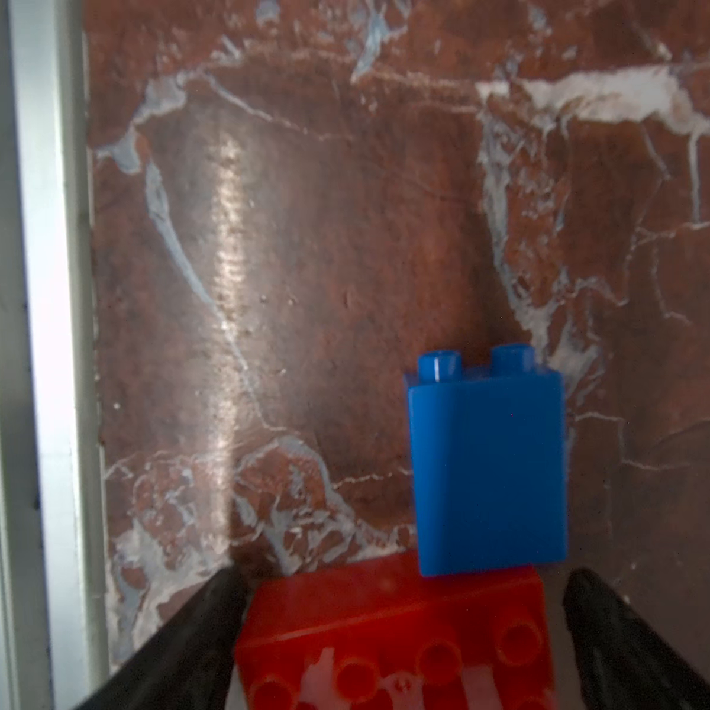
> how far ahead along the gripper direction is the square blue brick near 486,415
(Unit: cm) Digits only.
0.5
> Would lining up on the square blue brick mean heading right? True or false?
true
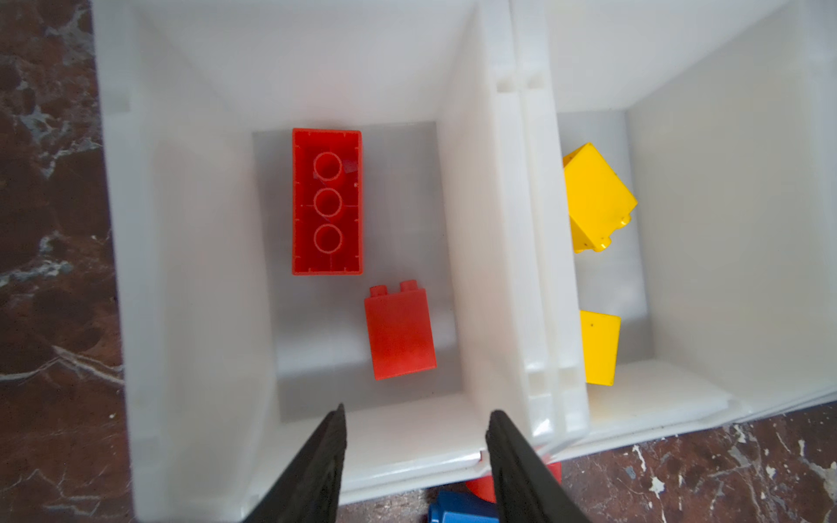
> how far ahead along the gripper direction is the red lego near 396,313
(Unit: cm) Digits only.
6.0
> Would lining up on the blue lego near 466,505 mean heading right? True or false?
true
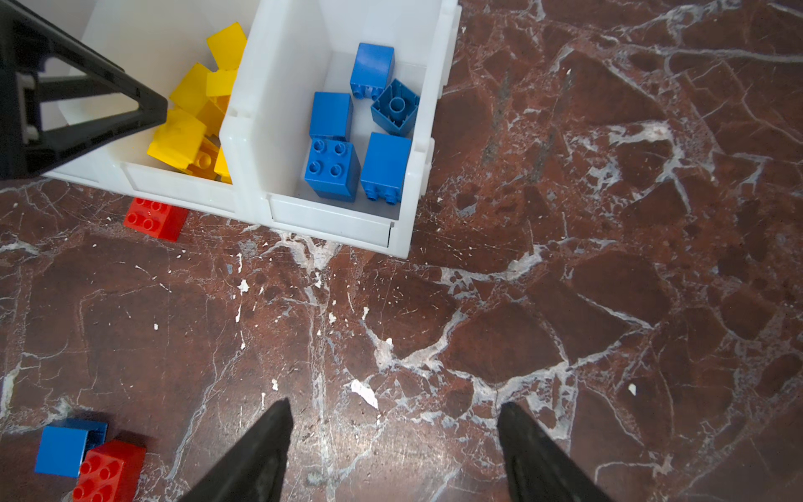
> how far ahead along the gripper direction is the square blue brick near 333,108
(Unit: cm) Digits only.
20.6
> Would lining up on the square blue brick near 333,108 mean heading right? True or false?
false
